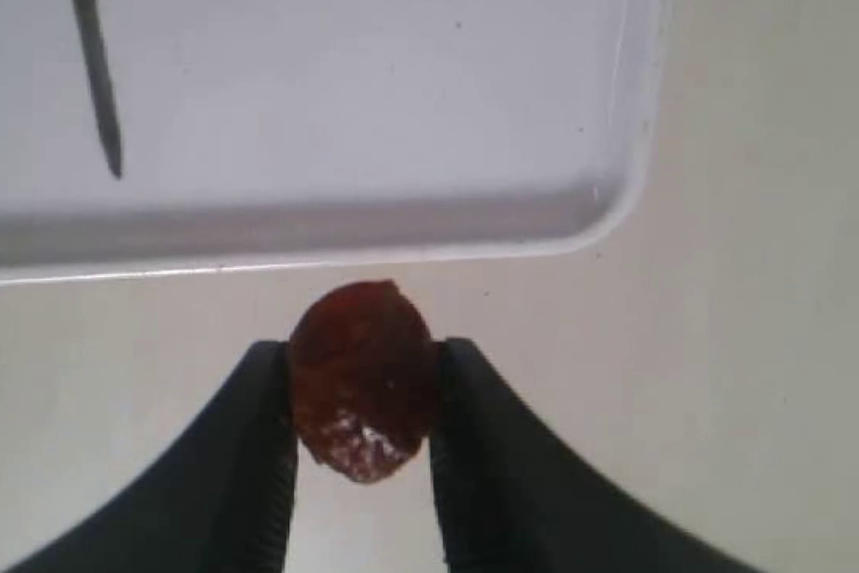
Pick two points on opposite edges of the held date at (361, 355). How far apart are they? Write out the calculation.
Actual size ≈ 2.9 cm
Edges: (352, 284), (377, 481)
Size in the image = √((377 - 352)² + (481 - 284)²) = 199 px
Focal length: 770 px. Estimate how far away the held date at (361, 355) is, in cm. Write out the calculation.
Distance from the camera = focal length · actual size / size in the image = 770 · 2.9 / 199 = 11.2 cm
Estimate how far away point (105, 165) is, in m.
0.245
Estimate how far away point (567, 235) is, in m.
0.272
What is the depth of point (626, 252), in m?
0.288
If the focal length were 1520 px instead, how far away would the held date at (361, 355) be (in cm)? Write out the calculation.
Distance from the camera = focal length · actual size / size in the image = 1520 · 2.9 / 199 = 22.2 cm
